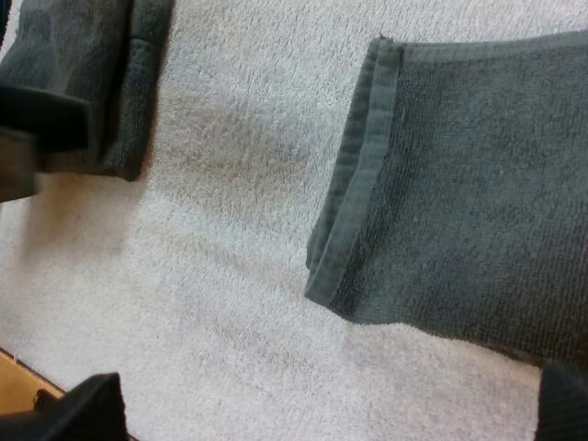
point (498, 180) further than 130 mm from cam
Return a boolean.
True

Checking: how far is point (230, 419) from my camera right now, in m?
0.38 m.

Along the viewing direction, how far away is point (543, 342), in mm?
234 mm.

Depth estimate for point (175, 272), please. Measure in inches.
17 in.

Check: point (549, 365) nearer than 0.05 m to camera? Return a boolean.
False

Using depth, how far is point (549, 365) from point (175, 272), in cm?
35 cm.

